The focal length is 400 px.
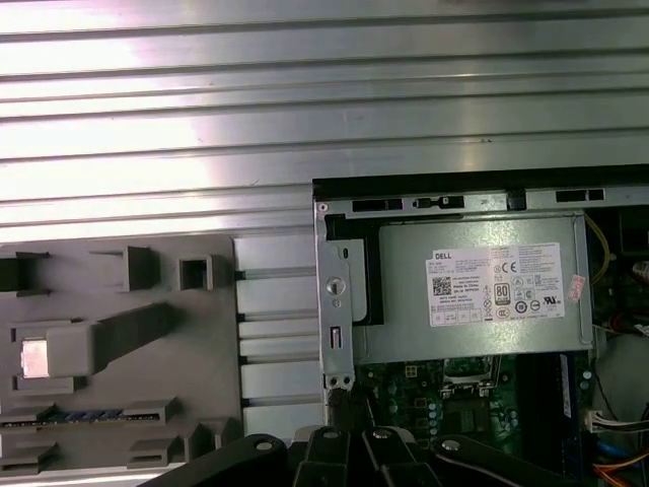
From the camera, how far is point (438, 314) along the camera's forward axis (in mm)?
224

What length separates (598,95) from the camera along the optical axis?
1.287 feet

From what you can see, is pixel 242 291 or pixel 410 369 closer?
pixel 410 369

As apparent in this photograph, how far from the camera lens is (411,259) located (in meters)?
0.224

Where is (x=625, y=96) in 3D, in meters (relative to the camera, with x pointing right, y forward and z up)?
(0.299, 0.393, 0.150)

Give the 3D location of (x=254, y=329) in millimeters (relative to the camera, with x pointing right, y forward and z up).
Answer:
(-65, 379, -76)

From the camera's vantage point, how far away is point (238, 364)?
376mm

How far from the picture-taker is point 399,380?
36.0cm

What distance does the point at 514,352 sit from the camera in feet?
0.739

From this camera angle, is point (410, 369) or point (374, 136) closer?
point (410, 369)

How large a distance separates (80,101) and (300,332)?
307 mm

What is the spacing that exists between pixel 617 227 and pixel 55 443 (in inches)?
18.77

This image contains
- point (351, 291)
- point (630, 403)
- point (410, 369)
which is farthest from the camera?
point (630, 403)

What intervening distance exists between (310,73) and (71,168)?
24.8 cm

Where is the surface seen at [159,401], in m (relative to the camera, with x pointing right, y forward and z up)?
(-0.149, 0.363, -0.138)

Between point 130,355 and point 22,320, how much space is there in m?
0.106

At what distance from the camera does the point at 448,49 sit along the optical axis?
39.1 centimetres

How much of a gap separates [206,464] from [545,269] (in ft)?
0.677

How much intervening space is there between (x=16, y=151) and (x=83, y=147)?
6.4cm

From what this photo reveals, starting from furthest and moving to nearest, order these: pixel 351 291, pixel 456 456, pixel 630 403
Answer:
pixel 630 403 > pixel 351 291 > pixel 456 456

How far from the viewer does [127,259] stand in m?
0.334

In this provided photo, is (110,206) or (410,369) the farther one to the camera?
(110,206)

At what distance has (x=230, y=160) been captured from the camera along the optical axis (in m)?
0.384
